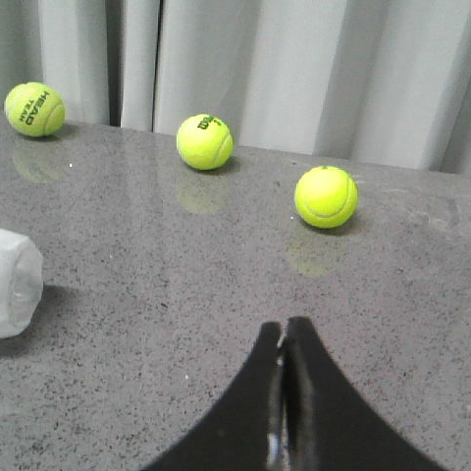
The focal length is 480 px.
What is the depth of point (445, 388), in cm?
35.1
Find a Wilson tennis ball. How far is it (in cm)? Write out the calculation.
Pixel: (204, 137)
Endpoints: (177, 141), (233, 141)
Size in the image = 233 − 177 = 56 px
True size ≈ 6.7 cm
Distance = focal length × true size ÷ size in the image = 480 × 6.7 ÷ 56 = 57.4 cm
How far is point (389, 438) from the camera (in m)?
0.07
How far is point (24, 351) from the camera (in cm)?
32.6
